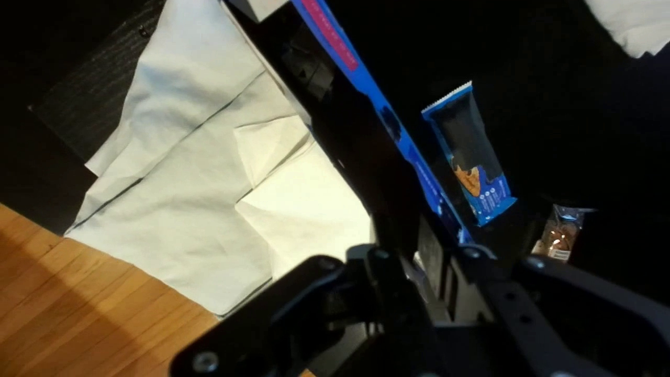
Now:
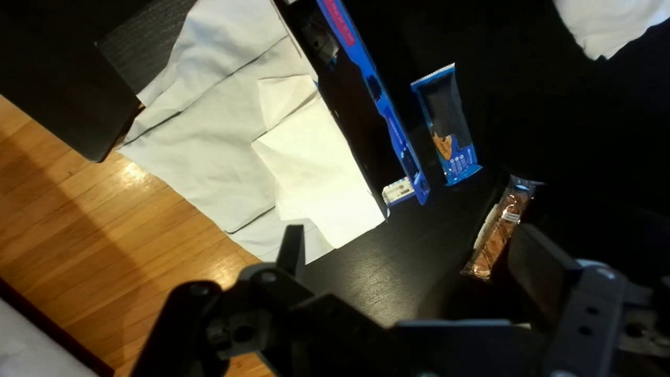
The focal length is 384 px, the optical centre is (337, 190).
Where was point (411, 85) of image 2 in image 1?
[422, 112]
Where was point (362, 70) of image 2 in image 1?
[372, 101]
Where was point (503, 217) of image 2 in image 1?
[551, 255]
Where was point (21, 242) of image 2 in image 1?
[2, 326]
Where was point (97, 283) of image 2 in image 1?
[90, 361]
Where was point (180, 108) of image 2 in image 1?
[140, 174]
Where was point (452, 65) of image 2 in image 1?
[469, 83]
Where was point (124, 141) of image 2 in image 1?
[75, 222]
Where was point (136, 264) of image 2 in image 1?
[130, 335]
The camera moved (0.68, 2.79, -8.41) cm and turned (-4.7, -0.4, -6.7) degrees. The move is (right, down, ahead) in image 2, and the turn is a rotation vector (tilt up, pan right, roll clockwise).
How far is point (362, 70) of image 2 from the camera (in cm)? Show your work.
Match in image 1: (372, 101)
Lens distortion: small
Corrected for the turn = (372, 101) rotated by (4.7, 0.4, 6.7) degrees = (388, 72)
Shift in x = 388 - 362 = 26 px
Pixels from centre = 388 - 337 = 51 px
Depth = (focal length × move right - pixels from centre × move ahead) / shift = (384 × 0.68 - 51 × (-8.41)) / 26 = (261.12 - (-428.91)) / 26 = 690.03 / 26 = 26.5 cm
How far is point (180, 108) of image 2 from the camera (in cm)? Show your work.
Match in image 1: (140, 174)
Lens distortion: small
Corrected for the turn = (140, 174) rotated by (4.7, 0.4, 6.7) degrees = (147, 120)
Shift in x = 147 - 180 = -33 px
Pixels from centre = 147 - 337 = -190 px
Depth = (focal length × move right - pixels from centre × move ahead) / shift = (384 × 0.68 - (-190) × (-8.41)) / (-33) = (261.12 - 1597.9) / (-33) = -1336.78 / (-33) = 40.5 cm
